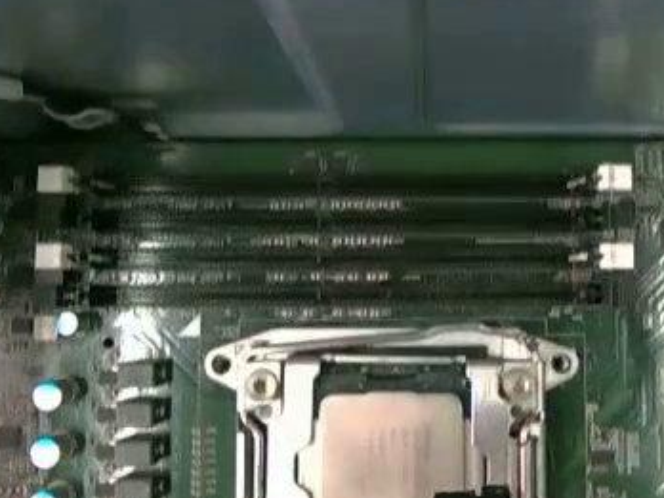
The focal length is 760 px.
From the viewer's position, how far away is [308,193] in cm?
21.5

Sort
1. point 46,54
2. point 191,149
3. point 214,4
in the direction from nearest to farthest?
point 214,4 < point 46,54 < point 191,149

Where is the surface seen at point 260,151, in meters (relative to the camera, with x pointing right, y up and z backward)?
(-0.020, 0.028, -0.219)

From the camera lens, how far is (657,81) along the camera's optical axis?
159mm

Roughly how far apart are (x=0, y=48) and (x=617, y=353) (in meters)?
0.17

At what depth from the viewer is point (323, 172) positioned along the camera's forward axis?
216mm

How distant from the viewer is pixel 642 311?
8.01 inches

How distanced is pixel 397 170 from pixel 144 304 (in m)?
0.08

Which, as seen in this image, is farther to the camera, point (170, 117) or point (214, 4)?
point (170, 117)

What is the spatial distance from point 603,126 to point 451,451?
97mm

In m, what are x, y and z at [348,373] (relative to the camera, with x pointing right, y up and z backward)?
(0.005, -0.034, -0.208)

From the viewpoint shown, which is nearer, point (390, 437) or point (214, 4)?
point (214, 4)

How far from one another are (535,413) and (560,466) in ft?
0.06

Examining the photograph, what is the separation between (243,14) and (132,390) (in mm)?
124

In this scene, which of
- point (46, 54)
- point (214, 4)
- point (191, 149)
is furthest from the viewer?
point (191, 149)

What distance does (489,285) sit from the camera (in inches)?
8.14

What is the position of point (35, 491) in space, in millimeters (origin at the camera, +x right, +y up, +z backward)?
(-80, -66, -218)

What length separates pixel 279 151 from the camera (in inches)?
8.60

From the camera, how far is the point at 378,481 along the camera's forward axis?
0.659 ft

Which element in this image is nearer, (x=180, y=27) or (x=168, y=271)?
(x=180, y=27)

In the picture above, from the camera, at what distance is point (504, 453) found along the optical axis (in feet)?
0.65

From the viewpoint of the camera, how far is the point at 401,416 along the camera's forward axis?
0.661 ft

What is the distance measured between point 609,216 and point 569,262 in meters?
0.02
